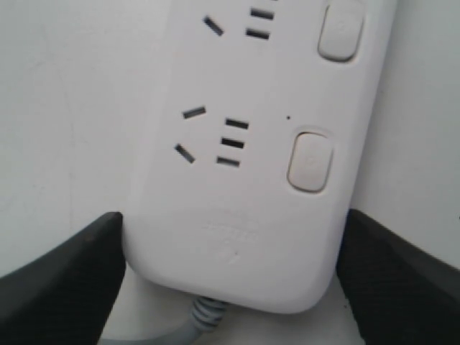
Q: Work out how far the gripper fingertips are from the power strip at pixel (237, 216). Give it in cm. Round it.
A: I'd put it at 2 centimetres.
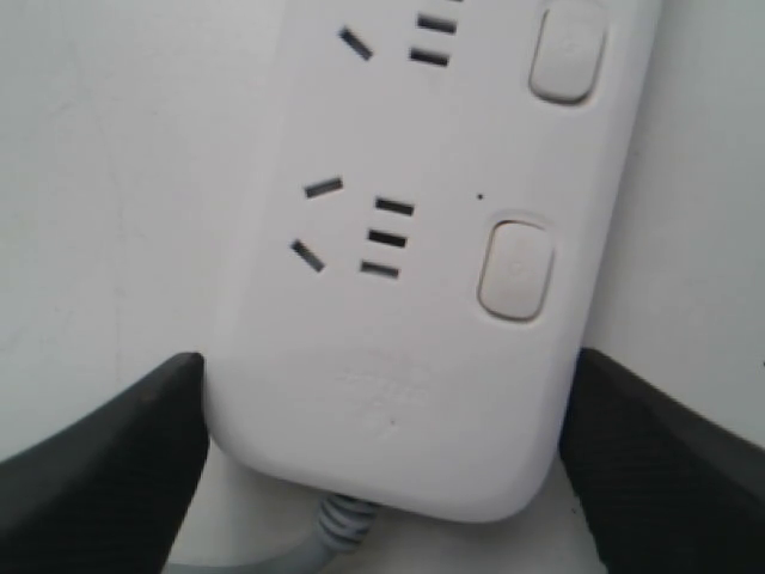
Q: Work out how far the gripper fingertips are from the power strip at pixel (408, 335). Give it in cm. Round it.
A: I'd put it at 2 centimetres.
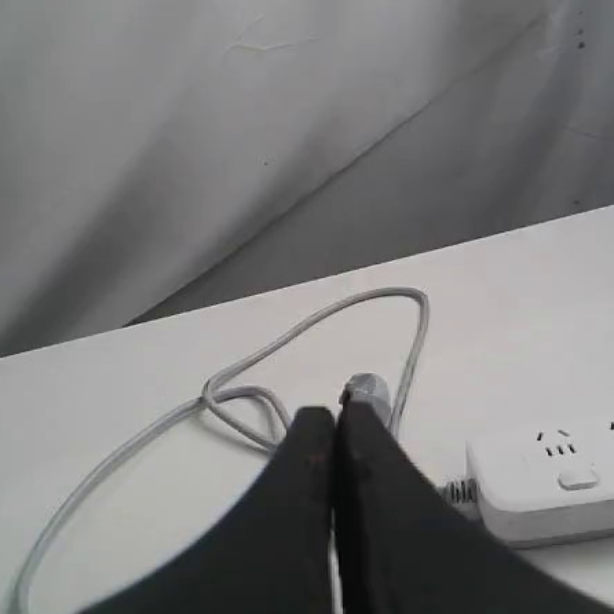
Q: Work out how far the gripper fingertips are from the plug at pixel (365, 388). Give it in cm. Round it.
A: I'd put it at 35 centimetres.
